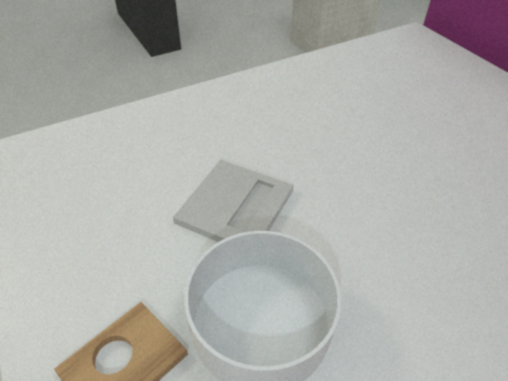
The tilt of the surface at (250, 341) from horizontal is 0°.
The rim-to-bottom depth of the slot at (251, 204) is 0.005 m.
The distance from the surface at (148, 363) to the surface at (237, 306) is 0.084 m.
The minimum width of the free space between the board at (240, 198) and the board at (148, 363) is 0.089 m.
